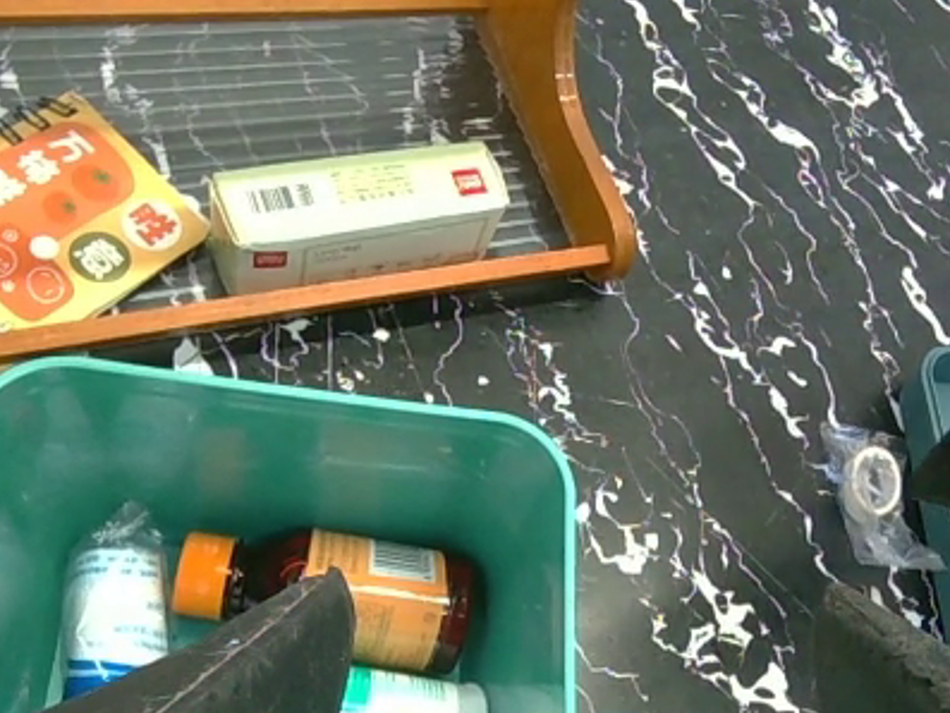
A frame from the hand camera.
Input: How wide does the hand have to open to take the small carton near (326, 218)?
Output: roughly 5 centimeters
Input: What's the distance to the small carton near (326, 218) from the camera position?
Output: roughly 36 centimeters
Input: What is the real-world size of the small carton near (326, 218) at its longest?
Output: roughly 12 centimeters
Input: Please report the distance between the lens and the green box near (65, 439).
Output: roughly 26 centimeters
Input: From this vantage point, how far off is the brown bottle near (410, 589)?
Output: roughly 32 centimeters
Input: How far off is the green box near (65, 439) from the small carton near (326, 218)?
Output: roughly 14 centimeters
